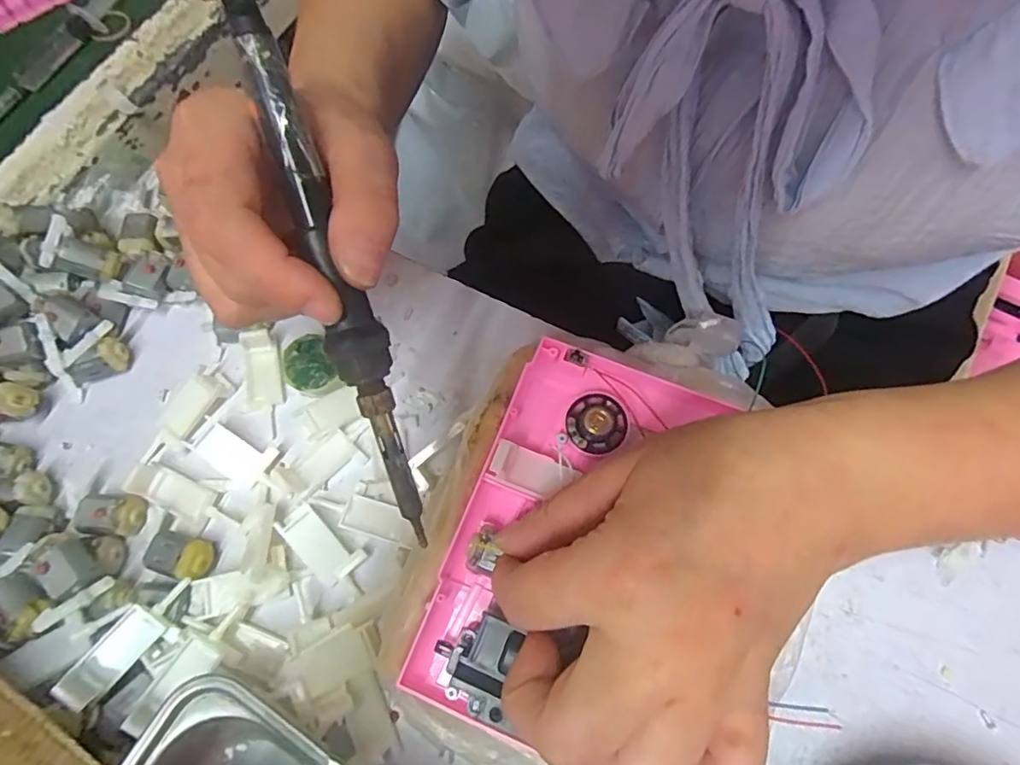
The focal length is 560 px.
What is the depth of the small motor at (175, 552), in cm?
26.6
